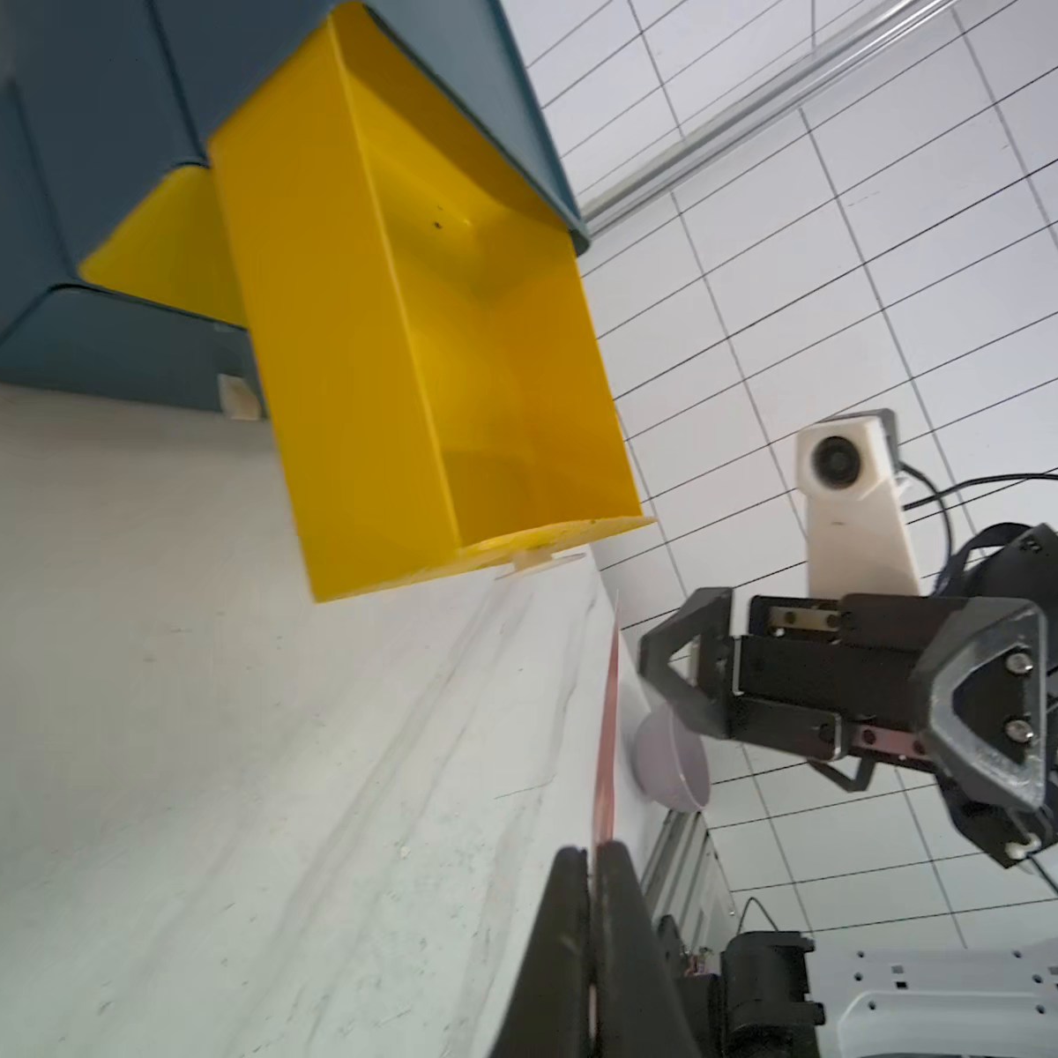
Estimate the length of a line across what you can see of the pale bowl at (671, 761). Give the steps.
Real span: about 12.4 cm
Edge pixels: (635, 730), (708, 802)
Span in the image = sqrt((708 - 635)^2 + (802 - 730)^2) = 103 px
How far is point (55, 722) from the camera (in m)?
0.23
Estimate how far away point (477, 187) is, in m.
0.33
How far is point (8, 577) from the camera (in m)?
0.23
